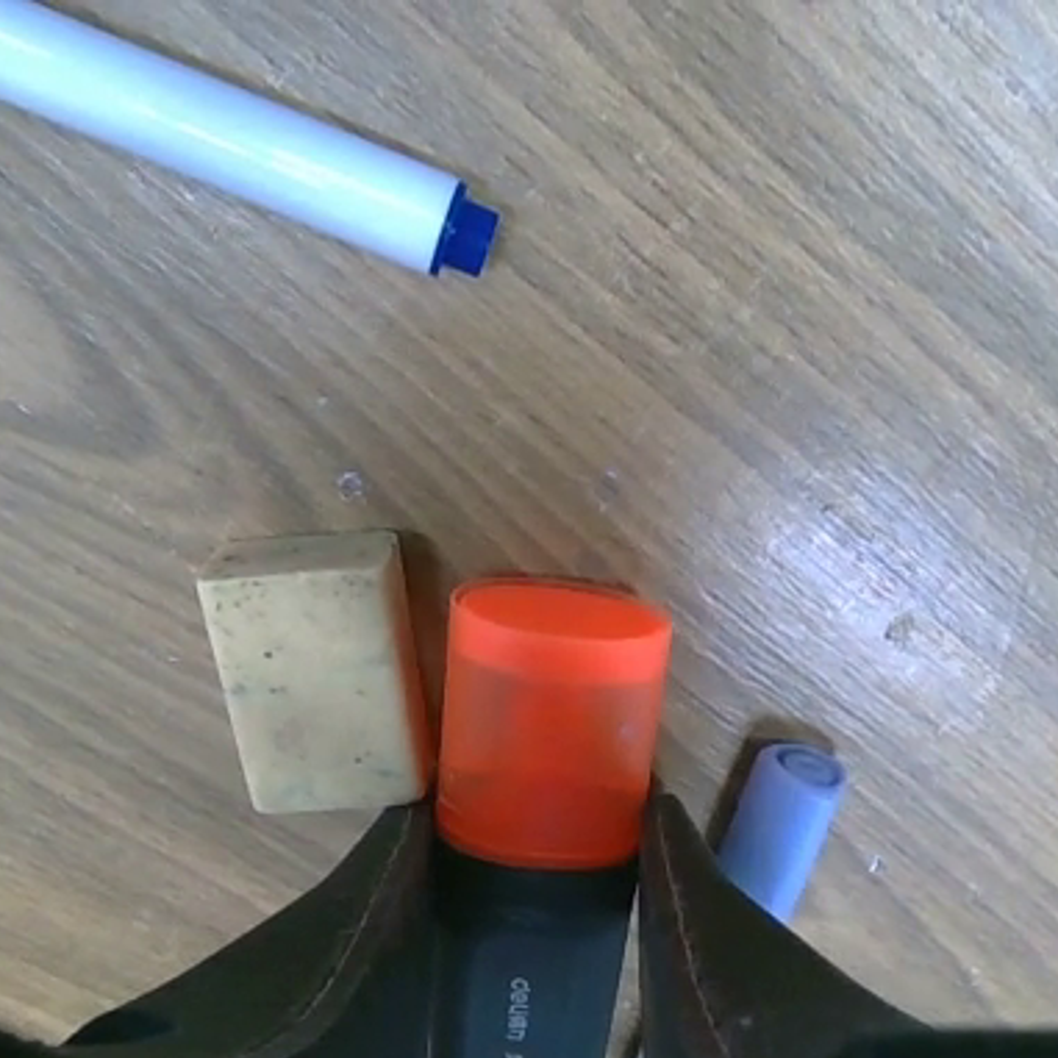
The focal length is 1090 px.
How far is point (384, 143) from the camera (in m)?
0.111
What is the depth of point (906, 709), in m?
0.145
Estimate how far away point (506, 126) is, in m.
0.111
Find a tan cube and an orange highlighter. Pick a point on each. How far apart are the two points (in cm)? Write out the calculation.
Tan cube: pixel (309, 612), depth ~ 12.4 cm
Orange highlighter: pixel (556, 665), depth ~ 12.0 cm
Gap across the image ~ 2.9 cm
Depth gap = 12.4 - 12.0 = 0.4 cm
Straight-line distance = sqrt(gap across the image**2 + depth gap**2) = sqrt(2.9**2 + 0.4**2) = 2.9 cm
